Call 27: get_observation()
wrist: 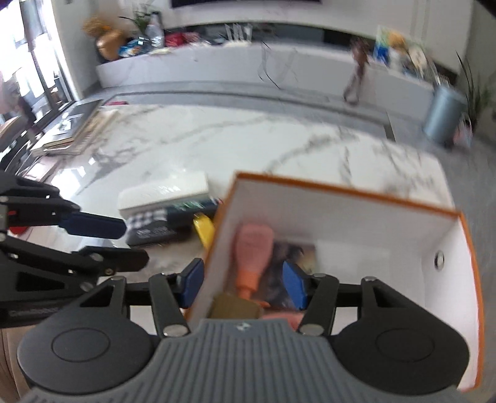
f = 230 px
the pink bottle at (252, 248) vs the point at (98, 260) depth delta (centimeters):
15.8
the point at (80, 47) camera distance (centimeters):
158.5
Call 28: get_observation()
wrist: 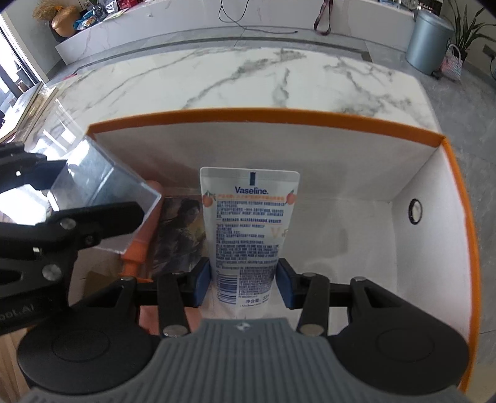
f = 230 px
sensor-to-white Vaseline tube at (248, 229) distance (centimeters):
12.9
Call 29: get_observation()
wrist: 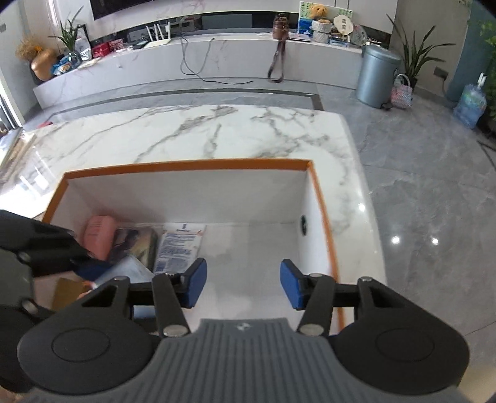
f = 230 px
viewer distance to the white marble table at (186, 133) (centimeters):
43.5
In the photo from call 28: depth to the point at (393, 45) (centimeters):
99.7
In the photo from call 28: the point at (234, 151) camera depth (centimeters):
18.0
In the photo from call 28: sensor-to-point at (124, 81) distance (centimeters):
38.8
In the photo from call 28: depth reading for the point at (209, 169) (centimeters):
12.1
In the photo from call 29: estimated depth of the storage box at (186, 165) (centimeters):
22.1
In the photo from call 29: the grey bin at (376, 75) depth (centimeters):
109.2
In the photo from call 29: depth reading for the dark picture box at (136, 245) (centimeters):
26.6
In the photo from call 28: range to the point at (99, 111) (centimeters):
35.5
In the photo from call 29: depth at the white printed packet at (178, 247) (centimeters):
27.4
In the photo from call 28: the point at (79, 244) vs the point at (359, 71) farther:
point at (359, 71)
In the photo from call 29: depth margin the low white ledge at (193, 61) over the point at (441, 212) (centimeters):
60.9
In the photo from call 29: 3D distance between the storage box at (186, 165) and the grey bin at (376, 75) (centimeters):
146.0
